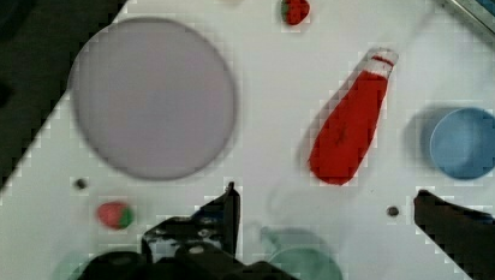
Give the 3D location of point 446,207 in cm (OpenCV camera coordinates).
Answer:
(8.0, 2.7, 14.9)

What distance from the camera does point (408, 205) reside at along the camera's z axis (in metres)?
0.539

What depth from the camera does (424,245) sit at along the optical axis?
0.539m

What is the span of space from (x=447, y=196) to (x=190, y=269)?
0.544m

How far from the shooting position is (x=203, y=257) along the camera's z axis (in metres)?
0.097

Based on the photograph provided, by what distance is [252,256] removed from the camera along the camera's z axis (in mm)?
531

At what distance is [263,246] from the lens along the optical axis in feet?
1.744

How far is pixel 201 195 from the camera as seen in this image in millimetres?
535

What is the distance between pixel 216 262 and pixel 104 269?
27 millimetres

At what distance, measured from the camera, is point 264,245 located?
53.2 cm

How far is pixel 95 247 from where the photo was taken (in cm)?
53.4

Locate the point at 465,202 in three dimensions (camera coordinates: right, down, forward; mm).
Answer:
(319, 91, 540)

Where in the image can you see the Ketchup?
[350,129]
